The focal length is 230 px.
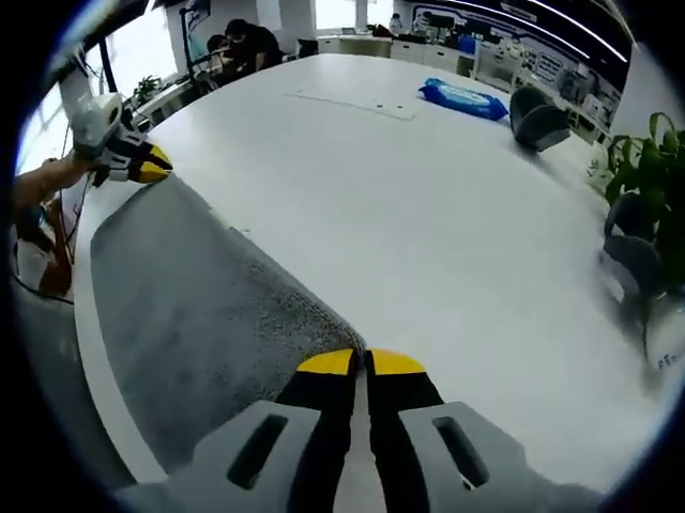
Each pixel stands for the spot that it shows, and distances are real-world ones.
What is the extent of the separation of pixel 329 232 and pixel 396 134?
18.0cm

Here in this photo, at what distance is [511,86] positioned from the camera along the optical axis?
1.388 meters

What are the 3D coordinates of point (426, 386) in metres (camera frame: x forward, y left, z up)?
(0.069, -0.026, -0.051)

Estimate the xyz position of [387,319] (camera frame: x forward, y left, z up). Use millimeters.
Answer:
(137, -21, -44)

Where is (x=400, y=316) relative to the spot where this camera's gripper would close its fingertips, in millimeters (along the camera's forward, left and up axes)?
(10, -18, 12)

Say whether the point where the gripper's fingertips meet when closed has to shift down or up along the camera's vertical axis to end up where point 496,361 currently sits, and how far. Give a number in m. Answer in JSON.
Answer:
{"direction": "down", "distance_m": 0.020}

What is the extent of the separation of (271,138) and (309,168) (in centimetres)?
10.3

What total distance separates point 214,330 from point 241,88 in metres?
0.706

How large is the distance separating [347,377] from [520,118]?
492 mm

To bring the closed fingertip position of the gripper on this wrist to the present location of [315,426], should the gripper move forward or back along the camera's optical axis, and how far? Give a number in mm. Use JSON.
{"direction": "back", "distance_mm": 79}

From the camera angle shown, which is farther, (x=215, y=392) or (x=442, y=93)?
(x=442, y=93)

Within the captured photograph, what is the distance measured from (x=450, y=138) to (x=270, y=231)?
0.853 feet

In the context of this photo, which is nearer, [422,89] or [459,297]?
[459,297]

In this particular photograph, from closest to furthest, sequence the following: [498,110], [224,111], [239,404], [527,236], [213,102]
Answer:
[239,404] < [527,236] < [498,110] < [224,111] < [213,102]

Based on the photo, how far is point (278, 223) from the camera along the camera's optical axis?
0.593ft

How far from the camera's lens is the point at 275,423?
0.168 ft

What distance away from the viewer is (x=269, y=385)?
102 millimetres

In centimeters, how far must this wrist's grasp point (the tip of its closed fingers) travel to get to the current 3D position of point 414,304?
3.7

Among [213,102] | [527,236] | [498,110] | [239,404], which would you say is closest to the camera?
[239,404]

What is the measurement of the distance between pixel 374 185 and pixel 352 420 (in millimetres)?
190

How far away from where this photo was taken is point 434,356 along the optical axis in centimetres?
12.2

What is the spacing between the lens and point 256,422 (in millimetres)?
47

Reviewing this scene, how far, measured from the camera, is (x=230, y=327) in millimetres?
119

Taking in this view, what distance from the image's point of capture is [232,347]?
0.112 metres

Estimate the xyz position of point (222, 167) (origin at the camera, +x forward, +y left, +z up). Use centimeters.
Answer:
(23.6, 16.7, 10.3)

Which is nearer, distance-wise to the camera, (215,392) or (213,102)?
(215,392)

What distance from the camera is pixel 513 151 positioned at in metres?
0.264
